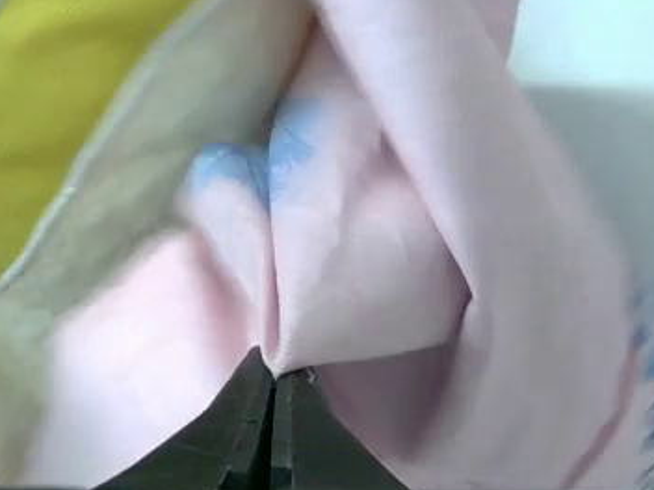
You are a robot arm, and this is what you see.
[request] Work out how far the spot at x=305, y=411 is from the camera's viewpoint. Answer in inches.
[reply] 4.1 in
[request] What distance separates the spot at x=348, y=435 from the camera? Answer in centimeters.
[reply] 9.6 cm
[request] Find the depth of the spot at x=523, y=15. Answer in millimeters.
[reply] 409 mm
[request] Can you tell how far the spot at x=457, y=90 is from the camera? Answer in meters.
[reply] 0.186 m
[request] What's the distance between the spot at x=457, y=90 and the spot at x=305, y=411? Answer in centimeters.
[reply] 11.0 cm
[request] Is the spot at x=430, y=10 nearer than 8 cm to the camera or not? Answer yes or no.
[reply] no
